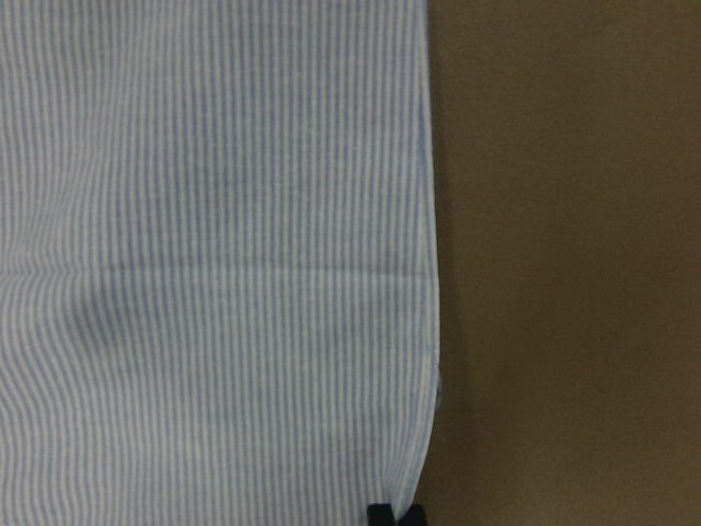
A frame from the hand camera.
1. How far off is the spot at pixel (462, 388) from whoever took this picture?
a) 9.7 cm b) 15.1 cm
b) 15.1 cm
2. I'd like the distance from the camera to the spot at pixel (485, 343).
a) 15.0 cm b) 7.5 cm c) 3.7 cm
a) 15.0 cm
3. How far is the spot at pixel (318, 301) located from the spot at pixel (105, 77)?
a) 8.5 cm b) 4.5 cm
a) 8.5 cm
4. distance the spot at pixel (627, 84) and the spot at pixel (462, 388)
a) 9.8 cm b) 2.6 cm c) 4.1 cm d) 6.3 cm
a) 9.8 cm
5. distance from camera to the spot at pixel (469, 18)?
a) 9.3 cm b) 13.8 cm
b) 13.8 cm
